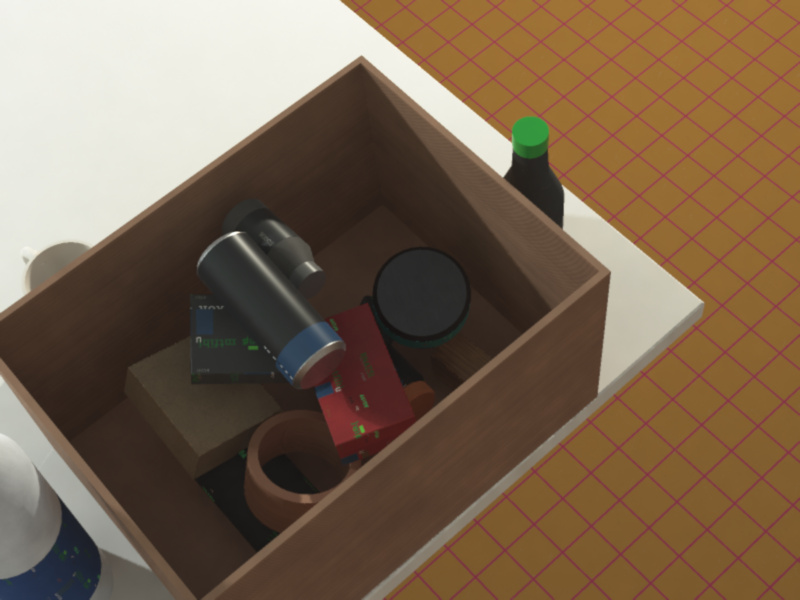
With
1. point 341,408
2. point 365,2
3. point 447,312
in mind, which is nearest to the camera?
point 341,408

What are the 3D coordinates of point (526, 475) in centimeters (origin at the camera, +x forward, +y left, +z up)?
(193.1, -17.9, -24.8)

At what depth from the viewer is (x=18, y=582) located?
1045 mm

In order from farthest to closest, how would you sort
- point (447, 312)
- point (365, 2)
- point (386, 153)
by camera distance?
point (365, 2)
point (386, 153)
point (447, 312)

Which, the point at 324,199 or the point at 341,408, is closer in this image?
the point at 341,408

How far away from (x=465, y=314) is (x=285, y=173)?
0.667 ft

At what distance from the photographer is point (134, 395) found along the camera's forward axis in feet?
3.79

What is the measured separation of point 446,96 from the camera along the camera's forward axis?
142.6cm

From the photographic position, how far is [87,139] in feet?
4.71

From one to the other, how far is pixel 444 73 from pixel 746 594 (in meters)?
0.99

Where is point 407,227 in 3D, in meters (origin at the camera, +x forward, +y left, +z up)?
(1.345, -0.007, 0.071)

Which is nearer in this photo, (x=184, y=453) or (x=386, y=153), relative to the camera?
(x=184, y=453)

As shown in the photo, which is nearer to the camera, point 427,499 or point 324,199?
point 427,499

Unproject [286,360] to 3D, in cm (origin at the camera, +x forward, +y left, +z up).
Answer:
(106.1, 8.8, -4.7)

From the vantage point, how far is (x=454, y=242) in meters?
1.27

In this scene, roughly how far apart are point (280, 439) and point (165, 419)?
97mm

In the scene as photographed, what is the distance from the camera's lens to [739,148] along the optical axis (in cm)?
218.1

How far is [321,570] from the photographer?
105.2cm

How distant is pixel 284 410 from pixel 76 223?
311 mm

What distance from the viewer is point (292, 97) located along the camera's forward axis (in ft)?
4.73

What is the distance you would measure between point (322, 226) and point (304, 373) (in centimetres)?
28.3

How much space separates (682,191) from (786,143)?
191 millimetres

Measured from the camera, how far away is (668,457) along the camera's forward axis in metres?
1.93
